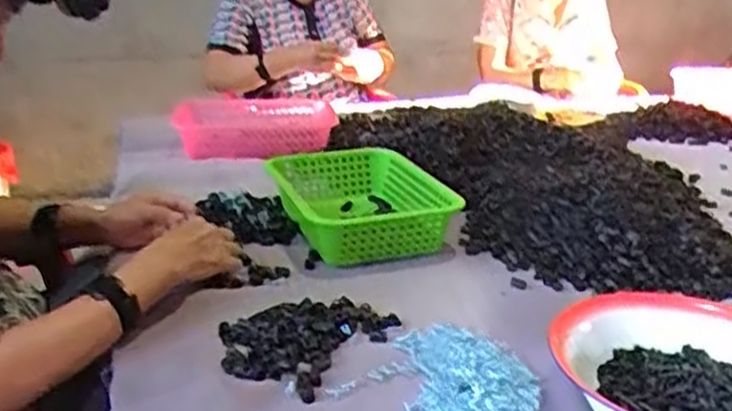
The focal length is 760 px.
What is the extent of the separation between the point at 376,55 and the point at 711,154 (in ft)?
2.734

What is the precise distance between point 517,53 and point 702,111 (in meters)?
0.624

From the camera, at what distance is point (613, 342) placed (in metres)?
0.776

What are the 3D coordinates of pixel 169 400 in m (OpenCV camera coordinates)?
(-0.174, 0.173, 0.677)

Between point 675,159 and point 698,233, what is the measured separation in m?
0.527

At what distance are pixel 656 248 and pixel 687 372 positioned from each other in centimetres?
25.0

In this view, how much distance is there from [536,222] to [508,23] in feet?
4.273

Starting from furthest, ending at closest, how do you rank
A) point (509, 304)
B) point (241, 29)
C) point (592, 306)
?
point (241, 29)
point (509, 304)
point (592, 306)

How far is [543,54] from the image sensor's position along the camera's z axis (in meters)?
2.138

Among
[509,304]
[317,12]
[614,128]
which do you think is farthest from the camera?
[317,12]

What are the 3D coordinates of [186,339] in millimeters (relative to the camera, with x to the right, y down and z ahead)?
(-182, 136, 774)

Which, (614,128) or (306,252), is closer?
(306,252)

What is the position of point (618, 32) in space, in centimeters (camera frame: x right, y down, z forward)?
(74.3, -51.0, 224.3)

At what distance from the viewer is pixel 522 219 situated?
1.047 m

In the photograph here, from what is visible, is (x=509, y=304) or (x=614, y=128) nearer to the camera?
(x=509, y=304)

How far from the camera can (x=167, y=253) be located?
2.708 ft

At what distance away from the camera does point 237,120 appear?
1.256 m

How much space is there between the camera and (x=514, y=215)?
1.070 metres

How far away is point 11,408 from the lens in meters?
0.685

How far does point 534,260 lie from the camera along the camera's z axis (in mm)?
979

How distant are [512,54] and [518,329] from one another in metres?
1.419

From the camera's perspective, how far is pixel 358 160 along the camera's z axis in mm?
1181

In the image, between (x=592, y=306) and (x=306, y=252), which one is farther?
(x=306, y=252)
